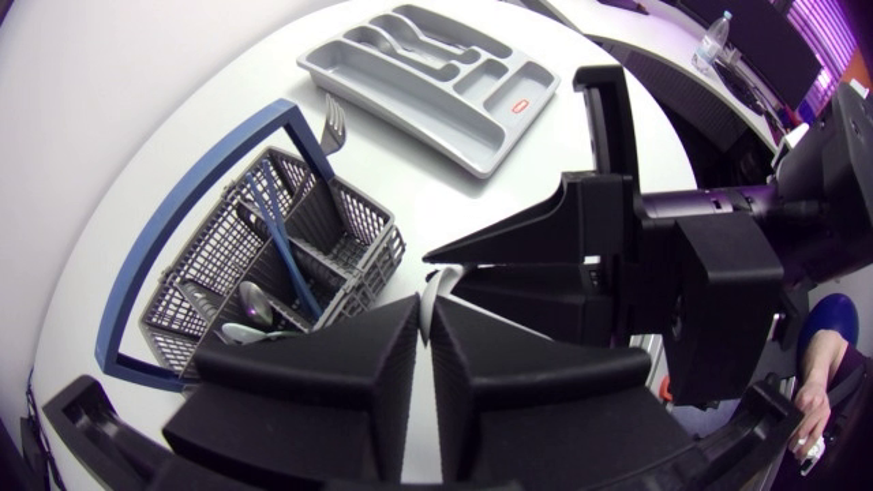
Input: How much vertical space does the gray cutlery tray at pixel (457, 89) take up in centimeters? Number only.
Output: 5.5
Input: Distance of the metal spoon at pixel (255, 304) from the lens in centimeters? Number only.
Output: 20.2
